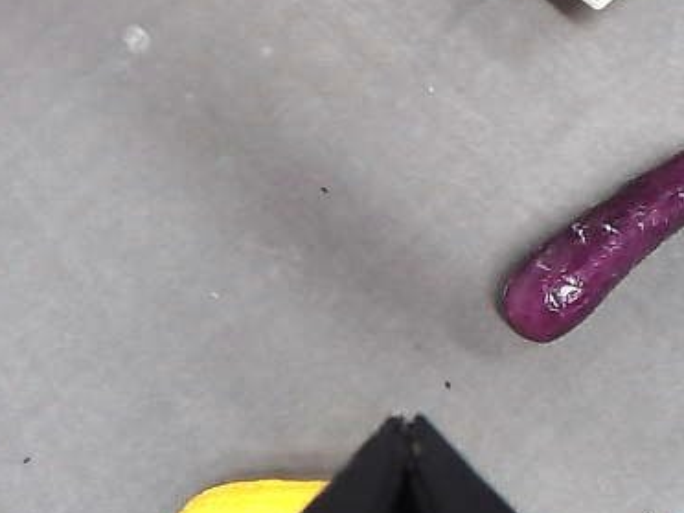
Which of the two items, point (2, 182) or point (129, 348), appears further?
point (2, 182)

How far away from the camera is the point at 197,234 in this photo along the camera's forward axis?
495mm

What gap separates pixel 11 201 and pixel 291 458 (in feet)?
0.82

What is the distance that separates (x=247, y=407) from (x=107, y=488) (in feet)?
0.28

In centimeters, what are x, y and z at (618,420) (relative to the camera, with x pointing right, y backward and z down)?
(13.3, -39.2, 7.9)

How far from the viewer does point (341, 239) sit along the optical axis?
18.45 inches

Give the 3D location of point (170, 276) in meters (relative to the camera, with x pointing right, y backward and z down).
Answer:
(-0.098, -0.489, 0.012)

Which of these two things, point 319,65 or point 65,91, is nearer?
point 319,65

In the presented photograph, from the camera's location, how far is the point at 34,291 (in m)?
0.51

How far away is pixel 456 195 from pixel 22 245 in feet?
0.87

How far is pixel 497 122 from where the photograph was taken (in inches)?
18.46

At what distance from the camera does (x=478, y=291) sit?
43.6 cm

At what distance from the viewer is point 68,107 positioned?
1.821 ft

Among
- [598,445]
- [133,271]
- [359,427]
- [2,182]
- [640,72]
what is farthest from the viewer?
[2,182]

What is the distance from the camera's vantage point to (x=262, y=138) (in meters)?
0.51

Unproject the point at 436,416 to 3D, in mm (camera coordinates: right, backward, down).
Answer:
(48, -418, 81)

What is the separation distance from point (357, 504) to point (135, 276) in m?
0.42

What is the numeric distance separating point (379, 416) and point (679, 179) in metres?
0.19

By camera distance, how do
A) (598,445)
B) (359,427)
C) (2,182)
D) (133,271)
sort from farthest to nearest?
(2,182), (133,271), (359,427), (598,445)

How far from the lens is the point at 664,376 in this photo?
394mm

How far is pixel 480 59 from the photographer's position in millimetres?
487

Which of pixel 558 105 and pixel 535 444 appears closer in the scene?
pixel 535 444

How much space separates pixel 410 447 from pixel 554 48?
406 millimetres
